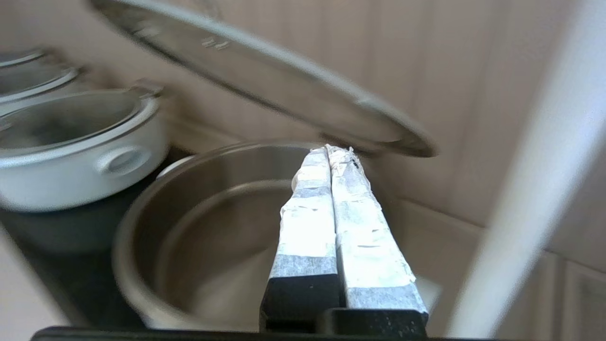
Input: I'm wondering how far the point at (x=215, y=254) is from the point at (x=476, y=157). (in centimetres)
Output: About 36.8cm.
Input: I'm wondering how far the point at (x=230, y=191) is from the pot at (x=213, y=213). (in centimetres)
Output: About 4.6cm.
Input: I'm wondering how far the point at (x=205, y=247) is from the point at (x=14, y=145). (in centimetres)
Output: About 38.8cm.
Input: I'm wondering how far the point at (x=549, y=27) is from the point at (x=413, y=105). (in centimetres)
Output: About 15.6cm.
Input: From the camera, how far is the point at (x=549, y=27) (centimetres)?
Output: 29.3cm.
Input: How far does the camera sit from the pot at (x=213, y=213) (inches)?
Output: About 17.9in from the camera.
